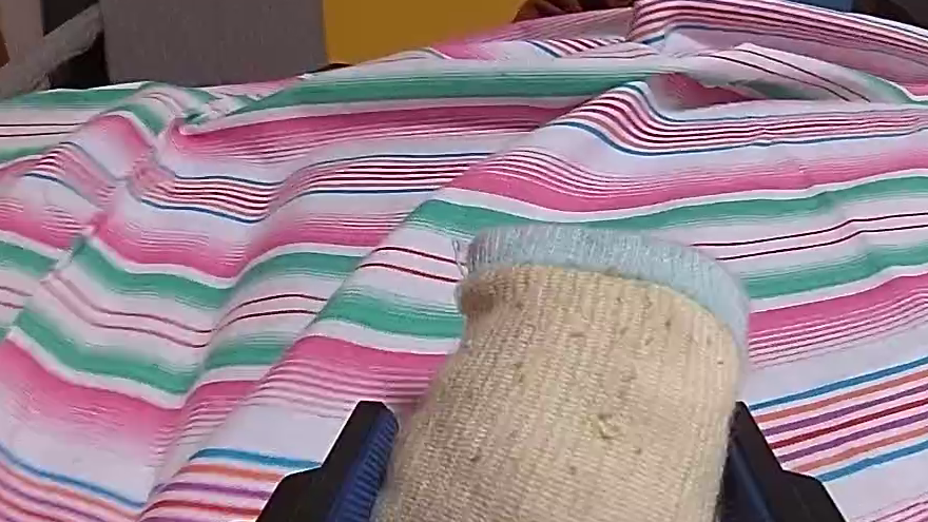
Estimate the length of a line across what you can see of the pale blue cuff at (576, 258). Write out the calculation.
Actual size ≈ 5.1 cm
Endpoints: (480, 234), (749, 303)
Apparent size = sqrt((749 - 480)^2 + (303 - 234)^2) = 278 px
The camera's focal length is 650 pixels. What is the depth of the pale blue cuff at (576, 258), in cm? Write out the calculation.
Depth = focal length * actual size / apparent size = 650 * 5.1 / 278 = 11.9 cm
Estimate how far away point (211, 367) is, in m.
0.195
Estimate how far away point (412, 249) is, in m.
0.221
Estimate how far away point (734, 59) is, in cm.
33.7
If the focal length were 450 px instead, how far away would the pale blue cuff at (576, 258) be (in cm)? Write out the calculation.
Depth = focal length * actual size / apparent size = 450 * 5.1 / 278 = 8.3 cm
